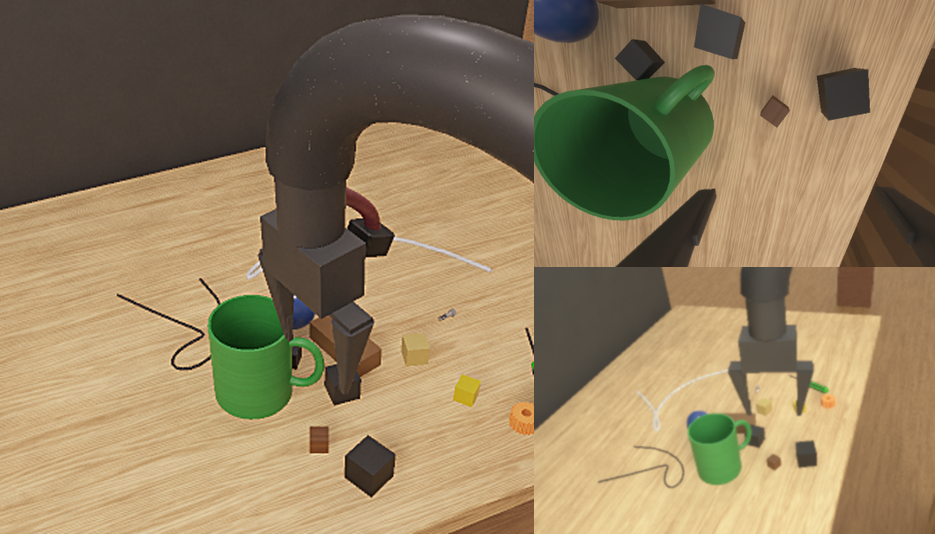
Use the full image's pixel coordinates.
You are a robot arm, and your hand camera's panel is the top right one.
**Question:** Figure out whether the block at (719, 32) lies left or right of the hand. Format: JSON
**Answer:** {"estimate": "left"}

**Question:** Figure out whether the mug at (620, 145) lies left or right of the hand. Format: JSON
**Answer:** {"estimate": "left"}

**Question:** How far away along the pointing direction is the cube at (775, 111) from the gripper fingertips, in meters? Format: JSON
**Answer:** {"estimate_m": 0.119}

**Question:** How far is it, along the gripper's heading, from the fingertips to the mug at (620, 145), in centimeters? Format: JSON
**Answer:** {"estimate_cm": 10.9}

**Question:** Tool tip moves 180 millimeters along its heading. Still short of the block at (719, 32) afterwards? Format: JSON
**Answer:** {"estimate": false}

